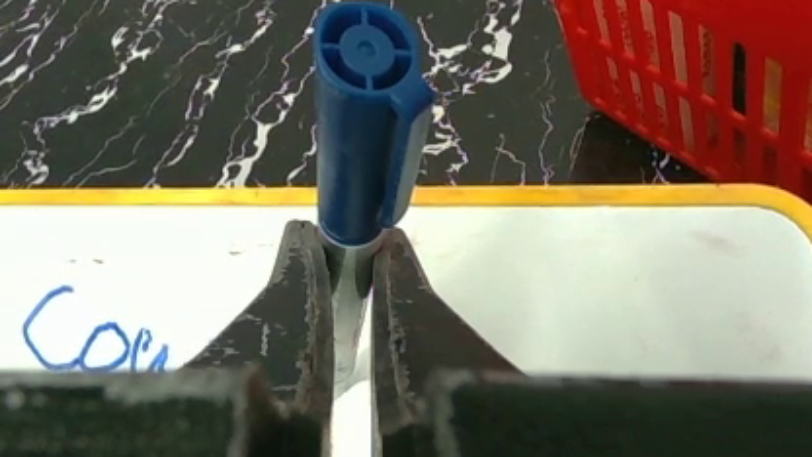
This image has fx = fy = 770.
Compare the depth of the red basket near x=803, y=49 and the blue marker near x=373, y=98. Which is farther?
the red basket
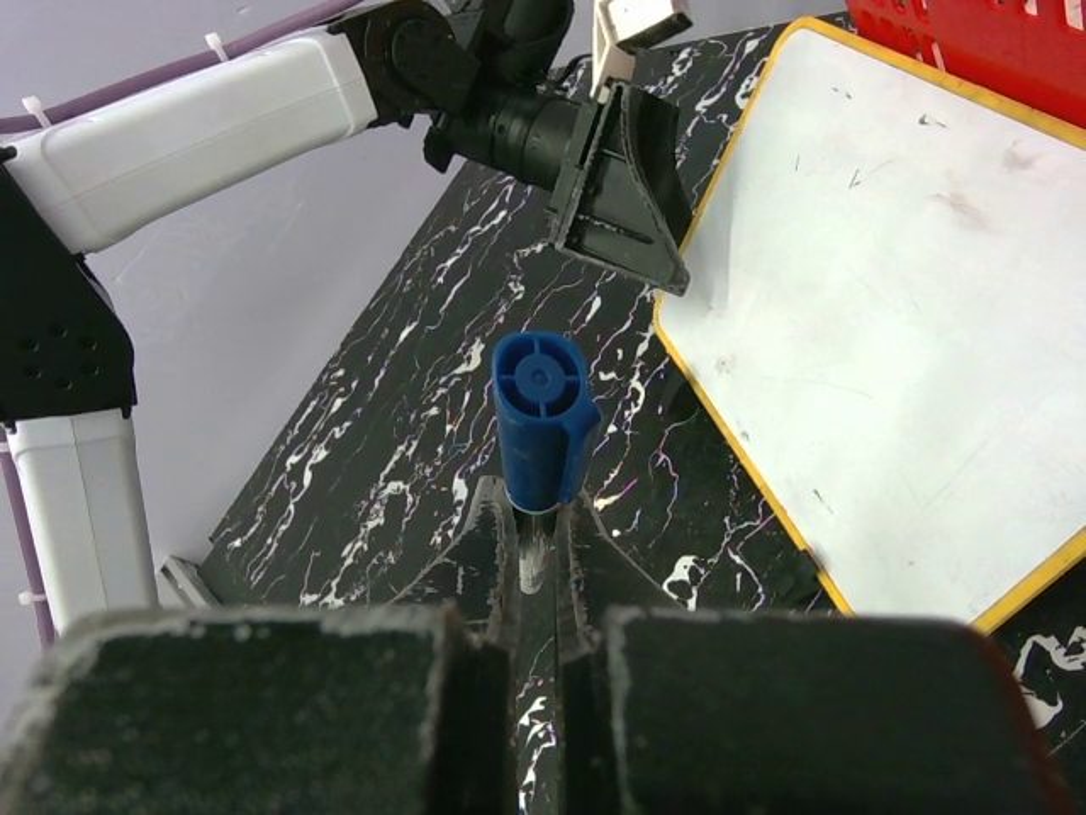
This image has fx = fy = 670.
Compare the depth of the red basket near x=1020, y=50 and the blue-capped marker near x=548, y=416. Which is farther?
the red basket
